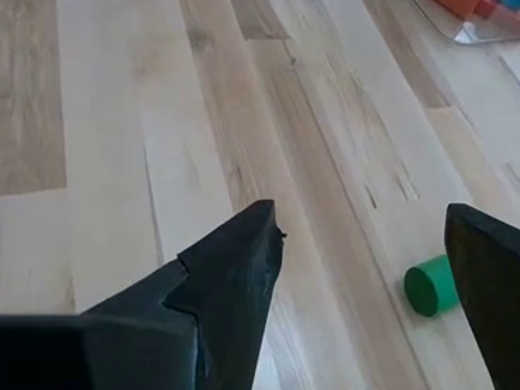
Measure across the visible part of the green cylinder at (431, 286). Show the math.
Actual span ≈ 2.8 cm
Edge pixels: (421, 264), (442, 312)
Apparent span = √((442 - 421)² + (312 - 264)²) = 52 px
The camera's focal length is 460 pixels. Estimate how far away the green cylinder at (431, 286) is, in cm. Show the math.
Depth = focal length · actual span / apparent span = 460 · 2.8 / 52 = 24.8 cm
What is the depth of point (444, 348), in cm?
26.2
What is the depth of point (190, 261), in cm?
7.5
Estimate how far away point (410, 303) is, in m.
0.272
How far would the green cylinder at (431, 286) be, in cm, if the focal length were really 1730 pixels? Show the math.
Depth = focal length · actual span / apparent span = 1730 · 2.8 / 52 = 93.2 cm
